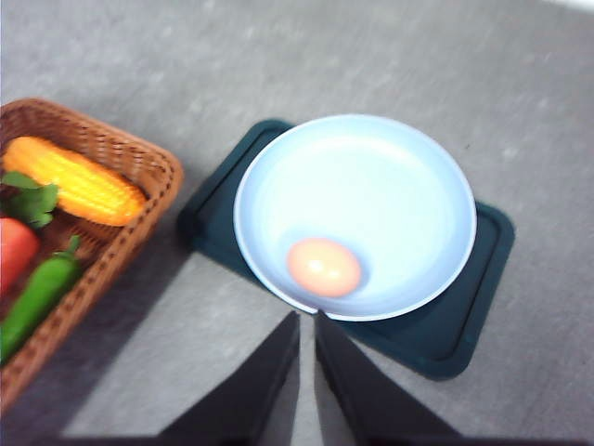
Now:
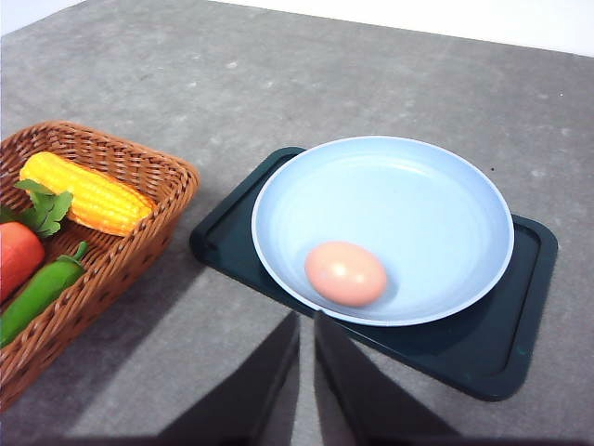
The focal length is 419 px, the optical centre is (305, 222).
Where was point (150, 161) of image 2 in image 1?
[132, 150]
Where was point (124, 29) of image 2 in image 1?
out of view
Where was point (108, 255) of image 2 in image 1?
[103, 260]
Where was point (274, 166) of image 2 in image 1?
[256, 142]
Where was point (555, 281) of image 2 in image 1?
[508, 268]
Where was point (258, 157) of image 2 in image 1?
[239, 127]
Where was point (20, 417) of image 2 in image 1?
[39, 396]
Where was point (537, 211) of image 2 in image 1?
[503, 195]
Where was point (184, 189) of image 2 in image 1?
[168, 185]
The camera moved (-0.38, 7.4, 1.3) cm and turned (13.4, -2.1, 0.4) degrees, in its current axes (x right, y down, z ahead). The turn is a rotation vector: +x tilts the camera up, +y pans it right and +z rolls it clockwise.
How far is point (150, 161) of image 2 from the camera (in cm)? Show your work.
In image 1: (132, 150)
Lens distortion: small
Corrected for the turn = (132, 150) rotated by (-13.4, 2.1, -0.4) degrees = (152, 250)
Parallax in y = 250 − 161 = 89 px
Pixels from centre = 250 − 222 = 28 px
Depth = (focal length × move down − pixels from centre × move ahead) / parallax = (419 × 7.4 − 28 × 1.3) / 89 = (3100.6 − 36.4) / 89 = 3064.2 / 89 = 34.4 cm
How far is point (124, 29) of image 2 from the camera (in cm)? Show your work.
In image 1: out of view, so can't triangulate
Depth ≈ 68.7 cm
